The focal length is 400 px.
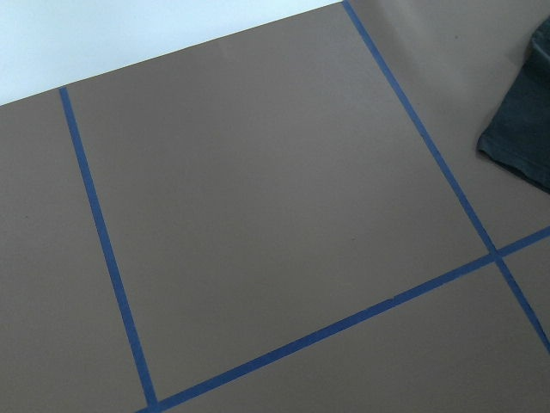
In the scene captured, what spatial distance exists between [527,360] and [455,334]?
0.080 m

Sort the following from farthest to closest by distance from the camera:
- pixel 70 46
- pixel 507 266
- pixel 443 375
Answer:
pixel 70 46
pixel 507 266
pixel 443 375

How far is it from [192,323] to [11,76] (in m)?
0.393

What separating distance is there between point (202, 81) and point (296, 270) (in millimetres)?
270

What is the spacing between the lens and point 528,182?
0.487m

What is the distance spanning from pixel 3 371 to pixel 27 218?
160mm

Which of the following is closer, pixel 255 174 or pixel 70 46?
pixel 255 174

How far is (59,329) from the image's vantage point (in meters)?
0.410

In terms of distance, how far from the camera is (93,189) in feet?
1.511

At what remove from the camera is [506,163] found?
493mm

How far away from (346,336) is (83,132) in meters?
0.387

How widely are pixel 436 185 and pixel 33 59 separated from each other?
535mm

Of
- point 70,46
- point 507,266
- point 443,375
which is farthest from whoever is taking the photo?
point 70,46

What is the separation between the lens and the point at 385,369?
41.1 cm

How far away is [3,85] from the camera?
503mm

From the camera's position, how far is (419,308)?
43.3 centimetres

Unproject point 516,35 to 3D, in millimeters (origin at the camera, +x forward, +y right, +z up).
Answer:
(561, 341, 245)

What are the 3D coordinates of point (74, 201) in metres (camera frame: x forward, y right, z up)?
(0.455, -0.229, 0.008)

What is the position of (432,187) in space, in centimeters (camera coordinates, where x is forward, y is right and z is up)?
(48.0, 18.9, 2.6)

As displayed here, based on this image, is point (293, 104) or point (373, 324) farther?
point (293, 104)

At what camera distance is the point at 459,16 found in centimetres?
56.8

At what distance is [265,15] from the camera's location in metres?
0.555

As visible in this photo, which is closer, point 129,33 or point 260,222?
point 260,222
